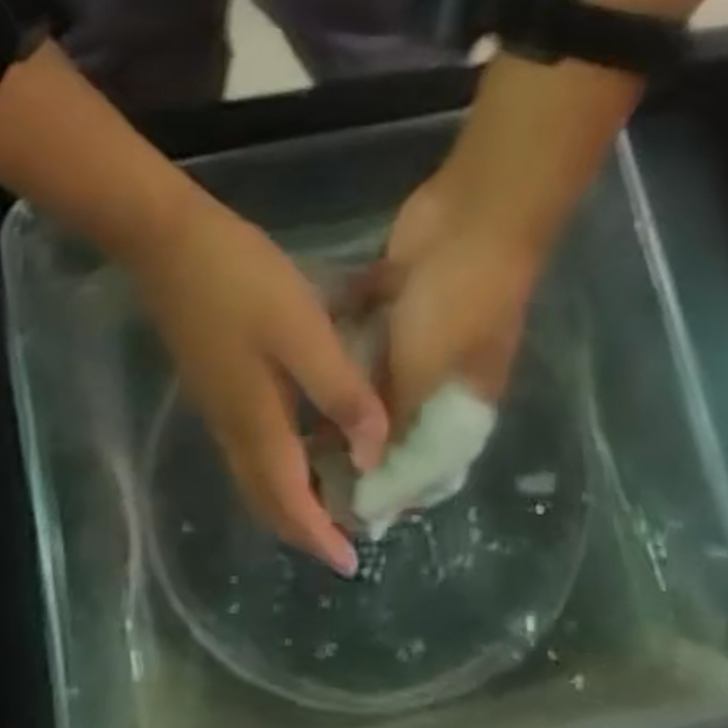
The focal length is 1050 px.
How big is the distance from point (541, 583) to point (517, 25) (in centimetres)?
30.9

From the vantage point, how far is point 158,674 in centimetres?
55.5

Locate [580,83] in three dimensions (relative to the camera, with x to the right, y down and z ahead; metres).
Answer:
(0.079, -0.103, 0.380)

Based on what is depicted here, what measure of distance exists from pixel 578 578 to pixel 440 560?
8.7 cm

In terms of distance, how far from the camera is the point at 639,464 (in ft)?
1.843

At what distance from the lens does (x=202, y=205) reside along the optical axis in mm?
413

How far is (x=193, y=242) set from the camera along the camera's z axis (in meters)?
0.412

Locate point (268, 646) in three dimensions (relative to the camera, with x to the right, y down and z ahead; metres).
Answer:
(-0.050, 0.149, 0.564)

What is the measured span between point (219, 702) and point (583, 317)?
289mm

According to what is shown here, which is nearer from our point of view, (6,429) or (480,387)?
(480,387)

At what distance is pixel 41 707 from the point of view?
1.907 ft

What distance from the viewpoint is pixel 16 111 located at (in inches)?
15.08

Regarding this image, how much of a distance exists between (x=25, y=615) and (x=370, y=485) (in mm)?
239

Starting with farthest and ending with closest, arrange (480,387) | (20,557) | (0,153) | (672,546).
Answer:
1. (20,557)
2. (672,546)
3. (480,387)
4. (0,153)

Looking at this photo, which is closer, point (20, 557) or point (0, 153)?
point (0, 153)

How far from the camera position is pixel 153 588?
569 mm

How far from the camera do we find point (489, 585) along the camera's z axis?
57.9 centimetres

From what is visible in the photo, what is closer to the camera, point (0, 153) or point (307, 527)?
point (0, 153)

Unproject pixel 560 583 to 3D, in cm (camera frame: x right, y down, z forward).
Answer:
(10.8, 12.0, 58.1)

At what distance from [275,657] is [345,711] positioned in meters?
0.046

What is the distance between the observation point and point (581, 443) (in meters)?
0.593

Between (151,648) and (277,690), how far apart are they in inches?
2.73

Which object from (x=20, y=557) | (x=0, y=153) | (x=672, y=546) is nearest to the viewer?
(x=0, y=153)
